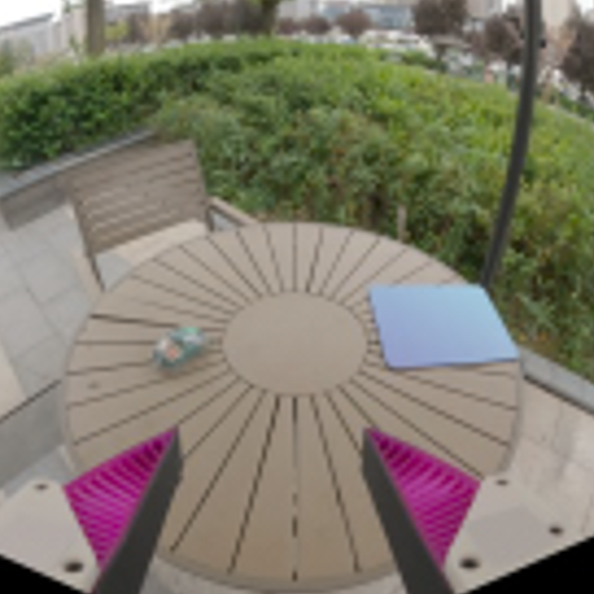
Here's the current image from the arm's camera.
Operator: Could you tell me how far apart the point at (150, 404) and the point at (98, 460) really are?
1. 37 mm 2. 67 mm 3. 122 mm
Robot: 3
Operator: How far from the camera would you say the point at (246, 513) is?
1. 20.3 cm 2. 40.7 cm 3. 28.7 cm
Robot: 2
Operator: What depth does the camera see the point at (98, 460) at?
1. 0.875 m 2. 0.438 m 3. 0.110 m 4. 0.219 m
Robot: 2
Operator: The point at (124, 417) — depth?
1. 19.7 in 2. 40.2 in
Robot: 1
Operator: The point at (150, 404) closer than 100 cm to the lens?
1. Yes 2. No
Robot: 1
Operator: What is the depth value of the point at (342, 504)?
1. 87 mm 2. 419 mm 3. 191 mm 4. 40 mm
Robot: 2
